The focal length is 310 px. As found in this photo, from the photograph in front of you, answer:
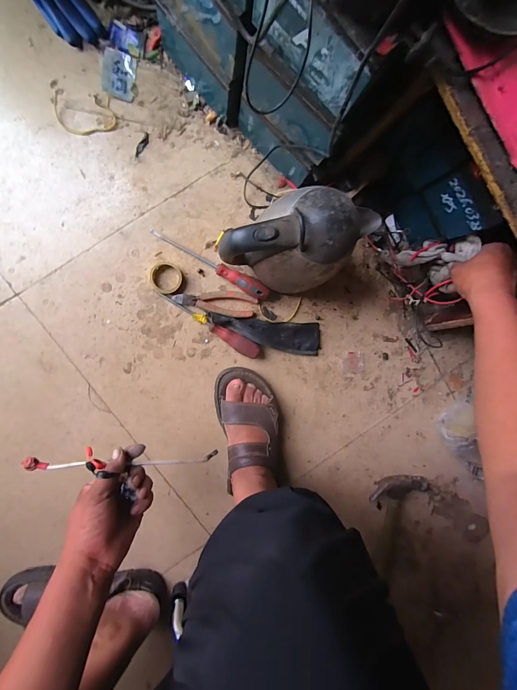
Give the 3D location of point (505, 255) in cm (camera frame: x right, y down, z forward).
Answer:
(34.8, -12.6, 43.6)

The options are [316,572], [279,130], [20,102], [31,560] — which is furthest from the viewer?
[31,560]

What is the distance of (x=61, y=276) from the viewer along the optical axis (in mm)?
546

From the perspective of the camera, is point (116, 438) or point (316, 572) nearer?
point (316, 572)

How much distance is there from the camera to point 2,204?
52.2cm

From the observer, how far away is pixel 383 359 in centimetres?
64.7

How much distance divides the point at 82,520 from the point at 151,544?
338 millimetres

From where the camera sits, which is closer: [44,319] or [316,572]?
[316,572]

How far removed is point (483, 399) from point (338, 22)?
16.34 inches

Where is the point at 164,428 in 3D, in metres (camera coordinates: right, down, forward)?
(-0.183, 0.162, 0.601)

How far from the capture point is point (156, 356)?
1.909 ft

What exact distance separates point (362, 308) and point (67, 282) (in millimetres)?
556

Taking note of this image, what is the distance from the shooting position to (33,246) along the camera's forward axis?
53.4 cm

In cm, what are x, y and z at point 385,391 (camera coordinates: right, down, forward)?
(27.2, 9.9, 66.0)

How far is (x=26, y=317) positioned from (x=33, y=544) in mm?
438

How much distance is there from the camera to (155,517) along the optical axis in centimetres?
61.9

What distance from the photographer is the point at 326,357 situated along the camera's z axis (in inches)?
24.67

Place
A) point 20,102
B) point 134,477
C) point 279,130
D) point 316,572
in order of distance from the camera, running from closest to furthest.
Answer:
point 316,572, point 134,477, point 279,130, point 20,102

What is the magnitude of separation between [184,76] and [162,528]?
0.846m

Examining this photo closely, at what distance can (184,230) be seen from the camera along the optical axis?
563mm

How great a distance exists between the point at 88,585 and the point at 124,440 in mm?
274

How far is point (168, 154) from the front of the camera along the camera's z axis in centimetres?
55.0

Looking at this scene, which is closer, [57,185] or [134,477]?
[134,477]
